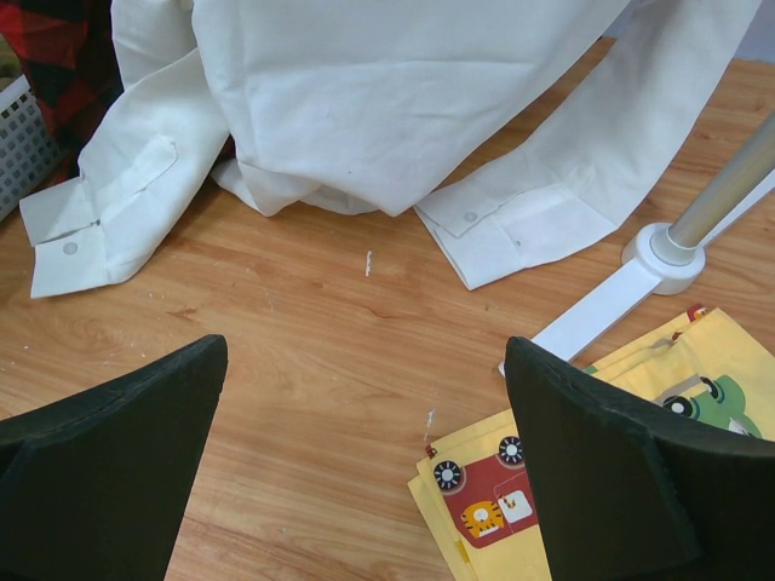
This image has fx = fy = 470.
If the robot shifts sideways to the camera's right, does it go toward or away from the plaid shirt @ (61, 41)? Answer: away from
To get the yellow cloth @ (698, 366) more centred, should the arm rotate the camera a bit left? Answer: no
